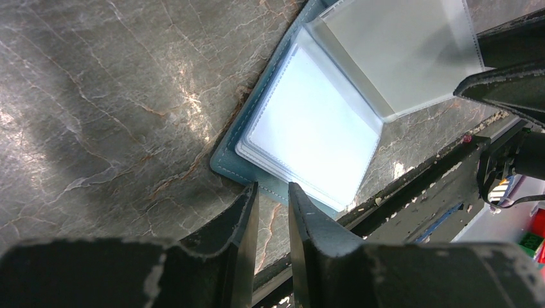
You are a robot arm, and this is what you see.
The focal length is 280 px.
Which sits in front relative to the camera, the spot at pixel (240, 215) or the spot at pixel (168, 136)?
That would be the spot at pixel (240, 215).
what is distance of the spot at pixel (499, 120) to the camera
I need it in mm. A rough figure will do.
Roughly 361 millimeters from the viewpoint.
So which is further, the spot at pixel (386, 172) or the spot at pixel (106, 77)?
The spot at pixel (386, 172), by depth.
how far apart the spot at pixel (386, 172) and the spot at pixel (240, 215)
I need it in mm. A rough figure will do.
About 167 millimeters apart.
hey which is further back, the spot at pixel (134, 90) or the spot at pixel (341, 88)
The spot at pixel (341, 88) is farther.
